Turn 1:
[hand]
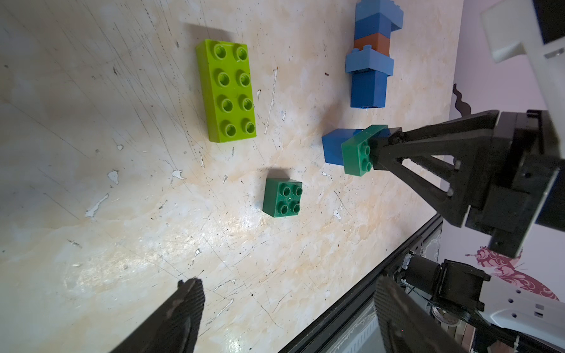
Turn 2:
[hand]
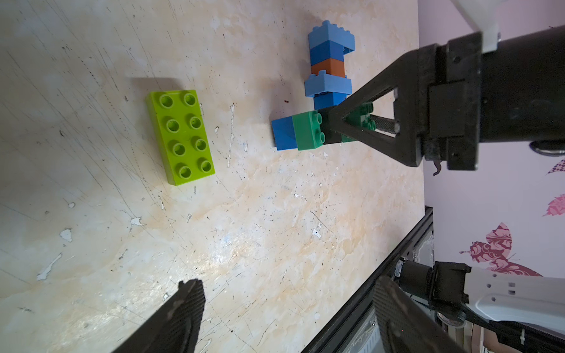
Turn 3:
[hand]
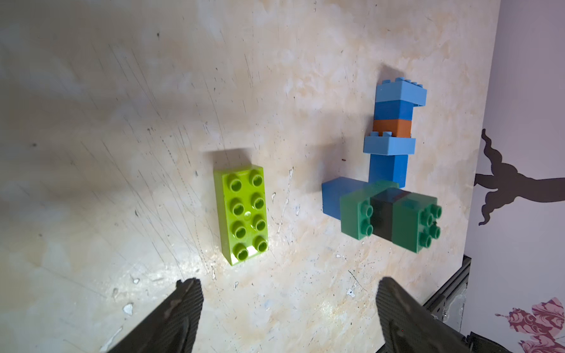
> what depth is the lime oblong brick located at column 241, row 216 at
149 millimetres
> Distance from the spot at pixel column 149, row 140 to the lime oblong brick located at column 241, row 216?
72 millimetres
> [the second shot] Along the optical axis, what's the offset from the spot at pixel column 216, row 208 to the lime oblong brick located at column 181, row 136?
-40 millimetres
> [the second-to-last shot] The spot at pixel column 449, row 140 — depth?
128 millimetres
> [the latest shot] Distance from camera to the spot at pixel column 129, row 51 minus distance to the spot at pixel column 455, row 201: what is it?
-367 millimetres
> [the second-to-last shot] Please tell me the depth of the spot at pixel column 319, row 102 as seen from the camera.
279 millimetres
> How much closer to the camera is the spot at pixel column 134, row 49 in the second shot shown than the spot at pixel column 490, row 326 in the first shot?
171 millimetres
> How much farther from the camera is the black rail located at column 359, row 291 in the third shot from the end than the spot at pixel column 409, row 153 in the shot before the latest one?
227 millimetres
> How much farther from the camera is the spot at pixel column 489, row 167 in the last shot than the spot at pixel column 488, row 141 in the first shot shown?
450 millimetres
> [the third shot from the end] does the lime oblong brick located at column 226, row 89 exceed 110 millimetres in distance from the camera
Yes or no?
Yes
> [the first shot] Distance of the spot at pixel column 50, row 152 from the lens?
113 millimetres
